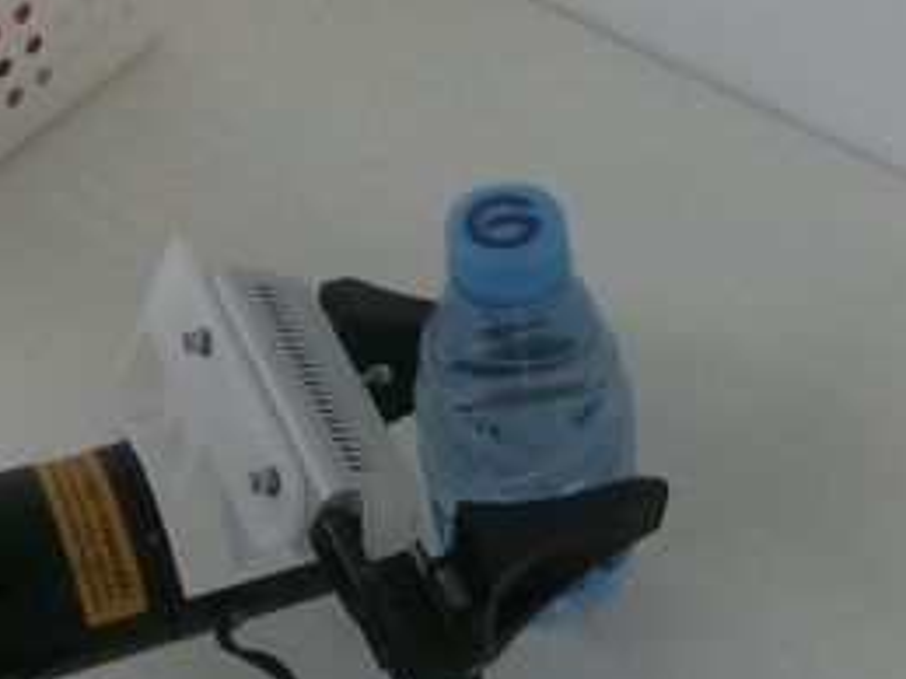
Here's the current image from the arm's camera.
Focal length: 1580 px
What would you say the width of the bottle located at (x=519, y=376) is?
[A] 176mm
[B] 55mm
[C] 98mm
B
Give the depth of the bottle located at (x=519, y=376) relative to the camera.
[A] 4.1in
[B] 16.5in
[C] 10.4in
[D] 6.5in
B
